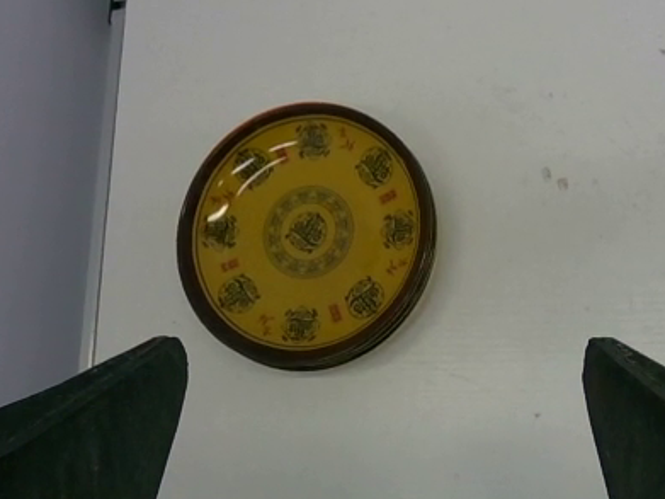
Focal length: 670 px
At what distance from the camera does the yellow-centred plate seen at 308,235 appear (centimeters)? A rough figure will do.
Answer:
38
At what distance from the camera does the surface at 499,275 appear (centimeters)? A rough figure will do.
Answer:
37
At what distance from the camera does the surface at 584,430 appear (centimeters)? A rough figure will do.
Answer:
33
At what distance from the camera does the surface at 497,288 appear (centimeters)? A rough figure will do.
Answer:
37
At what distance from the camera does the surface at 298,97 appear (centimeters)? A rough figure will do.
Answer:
44
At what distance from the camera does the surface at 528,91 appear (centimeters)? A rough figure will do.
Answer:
39
